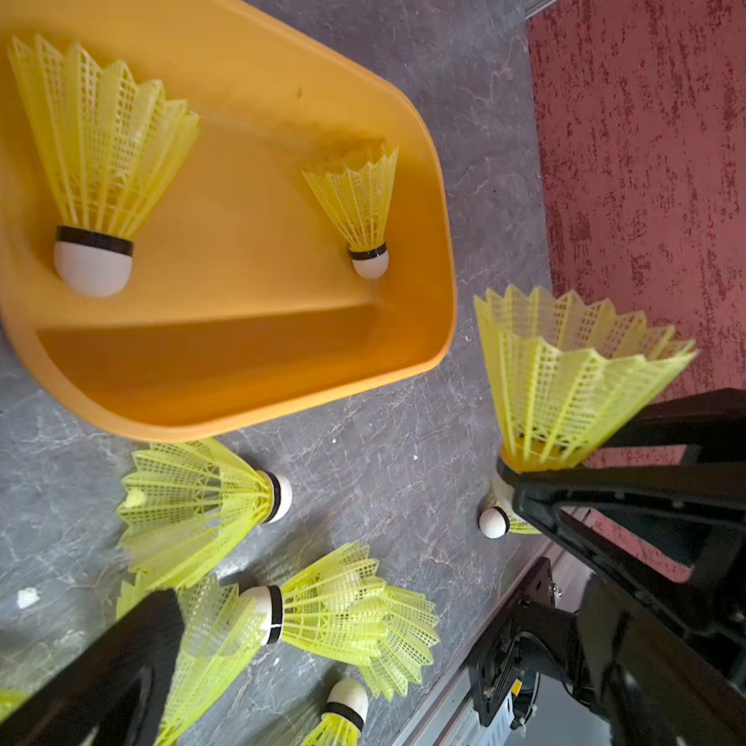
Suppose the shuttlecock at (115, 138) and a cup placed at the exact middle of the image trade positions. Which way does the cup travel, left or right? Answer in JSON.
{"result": "left"}
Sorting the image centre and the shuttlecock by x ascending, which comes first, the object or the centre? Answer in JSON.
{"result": "the object"}
